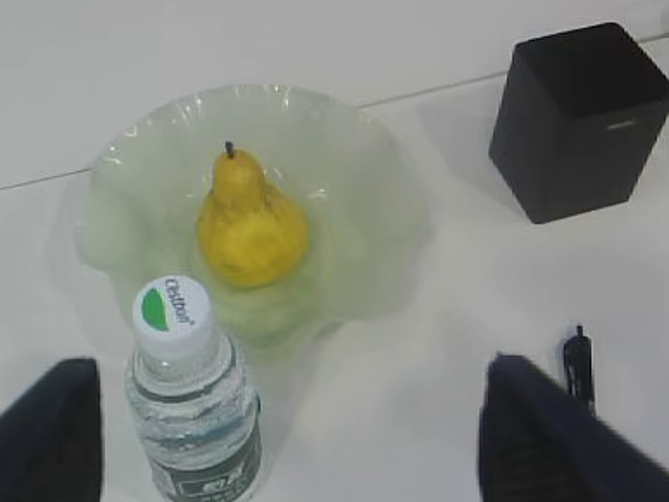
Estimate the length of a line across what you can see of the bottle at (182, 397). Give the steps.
Real size ~ 5.3 cm
Opposite edges: (134, 414), (248, 376)
Size in the image = sqrt((248 - 134)**2 + (414 - 376)**2) = 120 px
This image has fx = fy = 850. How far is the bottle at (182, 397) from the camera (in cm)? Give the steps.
Distance = focal length * real size / size in the image = 850 * 5.3 / 120 = 37.5 cm
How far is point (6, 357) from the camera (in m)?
0.528
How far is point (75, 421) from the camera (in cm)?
10.4
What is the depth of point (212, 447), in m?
0.387
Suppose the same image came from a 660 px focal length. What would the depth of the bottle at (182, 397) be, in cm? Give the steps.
Distance = focal length * real size / size in the image = 660 * 5.3 / 120 = 29.1 cm
